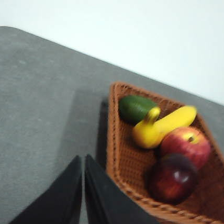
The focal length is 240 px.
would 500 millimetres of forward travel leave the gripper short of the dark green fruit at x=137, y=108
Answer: no
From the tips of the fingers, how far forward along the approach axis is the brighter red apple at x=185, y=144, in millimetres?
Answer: 207 millimetres
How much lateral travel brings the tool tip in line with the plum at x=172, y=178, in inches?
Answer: right by 4.3 inches
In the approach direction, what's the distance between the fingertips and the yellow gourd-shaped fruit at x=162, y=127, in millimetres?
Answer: 266 millimetres
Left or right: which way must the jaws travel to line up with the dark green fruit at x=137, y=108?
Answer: right
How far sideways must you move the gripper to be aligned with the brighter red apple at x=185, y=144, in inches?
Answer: right by 5.9 inches
